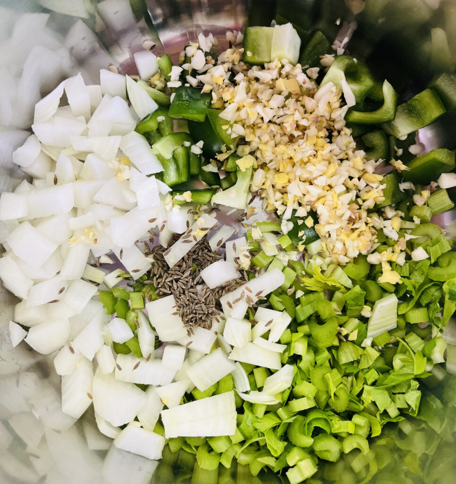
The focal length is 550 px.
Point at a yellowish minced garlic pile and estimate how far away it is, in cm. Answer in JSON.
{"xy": [299, 150], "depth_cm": 24.6}
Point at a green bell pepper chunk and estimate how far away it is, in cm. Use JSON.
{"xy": [415, 114], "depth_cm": 25.7}
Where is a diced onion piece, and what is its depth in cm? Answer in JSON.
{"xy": [202, 418], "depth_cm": 24.6}
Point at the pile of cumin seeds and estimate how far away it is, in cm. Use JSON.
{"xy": [188, 283], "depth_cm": 25.7}
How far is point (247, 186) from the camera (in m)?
0.254
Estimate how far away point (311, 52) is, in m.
0.261
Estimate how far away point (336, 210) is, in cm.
24.9
